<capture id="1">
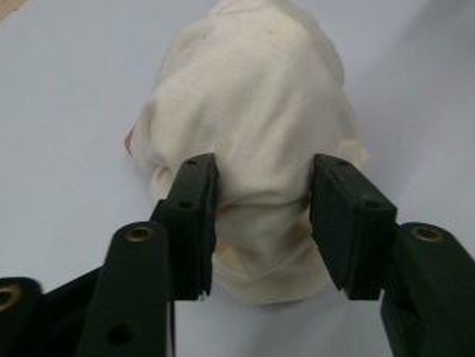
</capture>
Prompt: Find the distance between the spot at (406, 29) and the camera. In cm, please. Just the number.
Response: 18.8

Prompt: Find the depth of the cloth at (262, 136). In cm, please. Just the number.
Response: 9.0

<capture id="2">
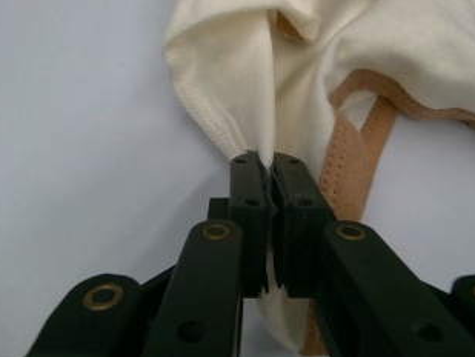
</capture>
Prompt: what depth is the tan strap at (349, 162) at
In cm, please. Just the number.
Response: 10.5

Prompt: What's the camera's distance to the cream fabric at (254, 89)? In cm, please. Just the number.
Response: 11.0

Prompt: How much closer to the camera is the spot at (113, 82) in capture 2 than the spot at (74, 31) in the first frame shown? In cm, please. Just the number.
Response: 13.2

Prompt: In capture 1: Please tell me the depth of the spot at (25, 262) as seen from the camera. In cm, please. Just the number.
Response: 16.9

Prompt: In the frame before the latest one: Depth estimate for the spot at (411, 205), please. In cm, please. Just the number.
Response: 13.8

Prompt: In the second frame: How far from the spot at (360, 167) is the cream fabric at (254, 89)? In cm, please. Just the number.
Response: 4.2

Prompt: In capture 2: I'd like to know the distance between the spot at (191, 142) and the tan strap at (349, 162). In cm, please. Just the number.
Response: 5.4

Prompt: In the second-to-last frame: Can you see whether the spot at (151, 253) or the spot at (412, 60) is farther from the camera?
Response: spot at (412, 60)

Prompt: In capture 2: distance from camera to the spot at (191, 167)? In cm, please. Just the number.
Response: 11.8

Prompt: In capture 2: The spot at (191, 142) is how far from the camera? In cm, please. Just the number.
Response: 11.7

